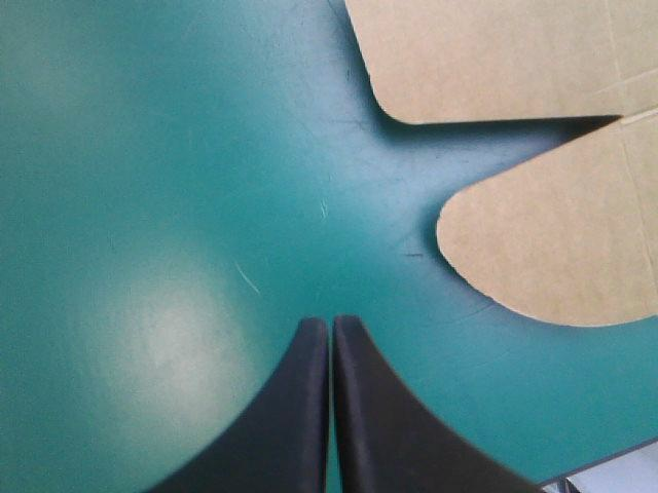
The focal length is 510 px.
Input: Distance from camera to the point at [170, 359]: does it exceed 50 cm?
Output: No.
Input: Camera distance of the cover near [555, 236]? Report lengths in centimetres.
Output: 23.6 cm.
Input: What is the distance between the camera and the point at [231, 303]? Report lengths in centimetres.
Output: 26.3 cm.
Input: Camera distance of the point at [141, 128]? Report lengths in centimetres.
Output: 26.9 cm.
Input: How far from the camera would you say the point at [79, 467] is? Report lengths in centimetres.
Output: 26.8 cm.
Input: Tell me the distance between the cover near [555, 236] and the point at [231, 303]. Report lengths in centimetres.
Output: 16.1 cm.
